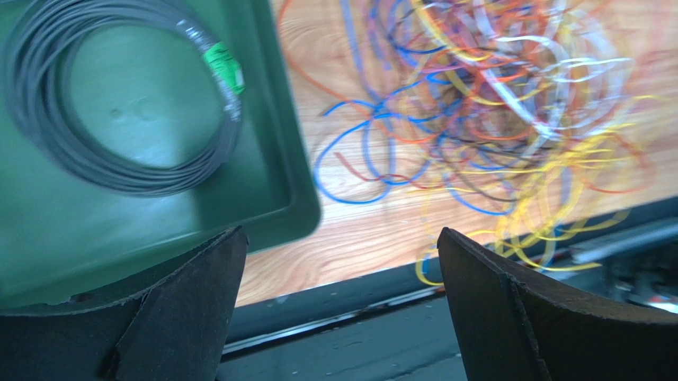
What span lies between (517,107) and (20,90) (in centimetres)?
32.2

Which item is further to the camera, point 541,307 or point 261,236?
point 261,236

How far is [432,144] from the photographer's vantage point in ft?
0.938

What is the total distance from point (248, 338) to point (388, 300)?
0.393 feet

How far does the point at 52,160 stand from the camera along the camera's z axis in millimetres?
195

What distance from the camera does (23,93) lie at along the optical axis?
0.622ft

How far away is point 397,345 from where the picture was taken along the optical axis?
305mm

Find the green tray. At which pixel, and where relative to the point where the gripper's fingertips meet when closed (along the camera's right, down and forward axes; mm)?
(271, 158), offset (-50, -44, 94)

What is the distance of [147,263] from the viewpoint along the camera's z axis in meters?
0.220

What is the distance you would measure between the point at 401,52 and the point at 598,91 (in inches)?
9.01

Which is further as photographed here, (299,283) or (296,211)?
(299,283)

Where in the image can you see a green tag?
(223,67)

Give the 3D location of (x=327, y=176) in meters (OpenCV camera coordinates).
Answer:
(-0.012, -0.013, 0.261)

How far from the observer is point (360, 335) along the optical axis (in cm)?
29.1

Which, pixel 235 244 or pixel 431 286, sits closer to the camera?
pixel 235 244

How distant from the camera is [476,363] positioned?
0.107 m

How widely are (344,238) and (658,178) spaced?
39.3 centimetres

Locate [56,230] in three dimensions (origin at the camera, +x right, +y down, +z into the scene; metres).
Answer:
(-0.175, 0.022, 0.207)

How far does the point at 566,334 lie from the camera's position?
6.4 cm
